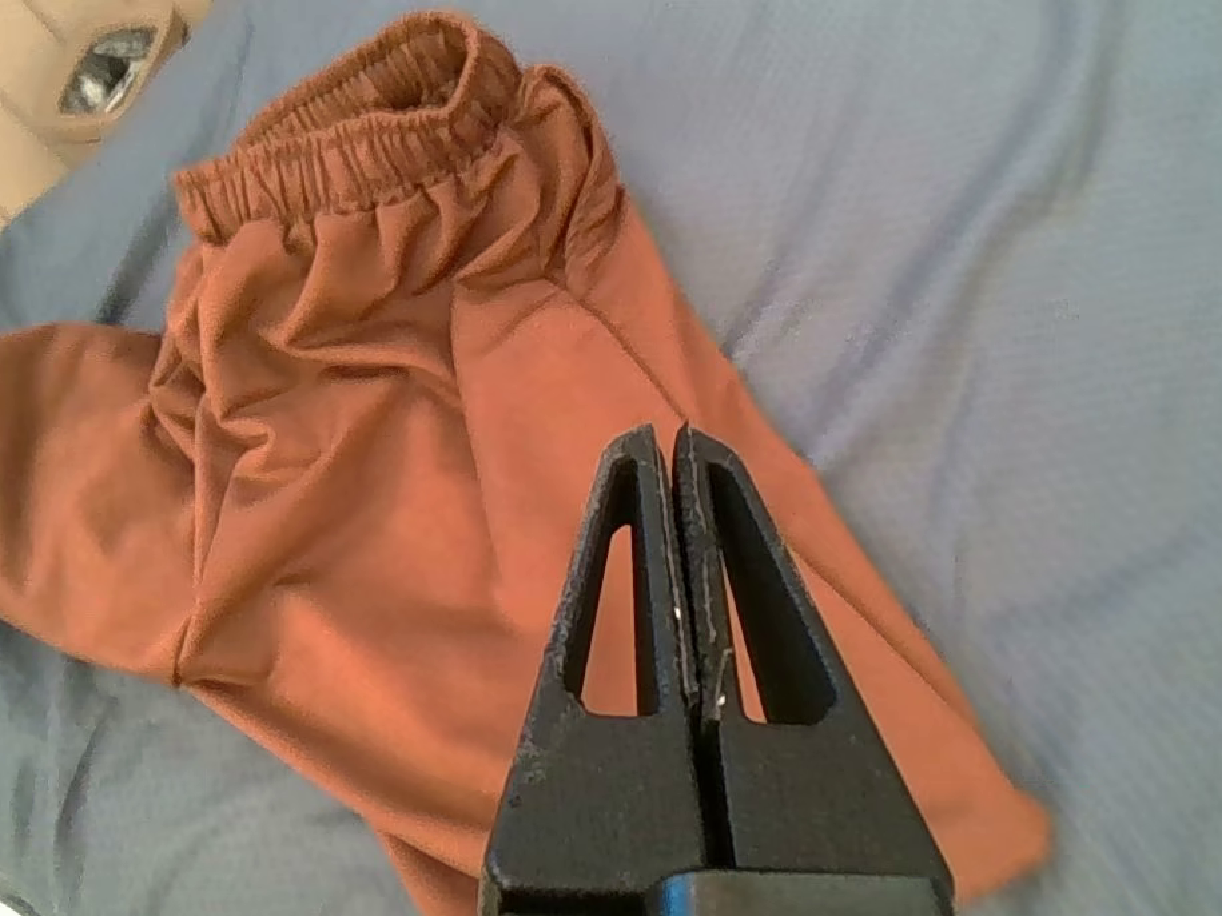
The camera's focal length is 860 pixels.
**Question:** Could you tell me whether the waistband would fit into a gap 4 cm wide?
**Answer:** No

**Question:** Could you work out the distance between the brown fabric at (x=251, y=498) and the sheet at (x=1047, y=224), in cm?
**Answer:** 38.3 cm

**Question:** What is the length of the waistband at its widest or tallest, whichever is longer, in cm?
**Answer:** 16.7 cm

